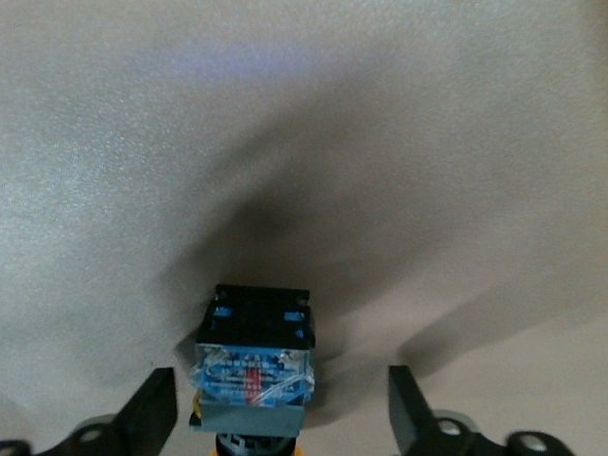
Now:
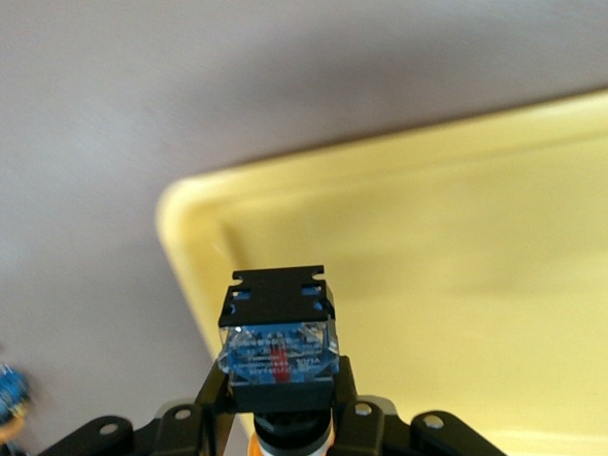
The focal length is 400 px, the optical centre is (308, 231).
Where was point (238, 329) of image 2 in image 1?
moved
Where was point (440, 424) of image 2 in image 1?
on the gripper
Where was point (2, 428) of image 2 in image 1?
out of view
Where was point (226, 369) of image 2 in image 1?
on the gripper
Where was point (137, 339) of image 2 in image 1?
[377, 302]
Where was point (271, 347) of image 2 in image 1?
moved
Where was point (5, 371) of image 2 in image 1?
out of view
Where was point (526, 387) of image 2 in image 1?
out of view
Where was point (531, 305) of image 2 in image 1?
out of view
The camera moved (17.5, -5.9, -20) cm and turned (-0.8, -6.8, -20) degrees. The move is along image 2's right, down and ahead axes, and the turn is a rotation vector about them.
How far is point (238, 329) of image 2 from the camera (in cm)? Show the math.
Same point in image 1: it moved, so can't triangulate
Depth by eye ≈ 12.5 cm
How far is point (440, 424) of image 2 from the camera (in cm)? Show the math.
Same point in image 1: it moves with the camera, so can't triangulate
Depth by eye ≈ 10.5 cm
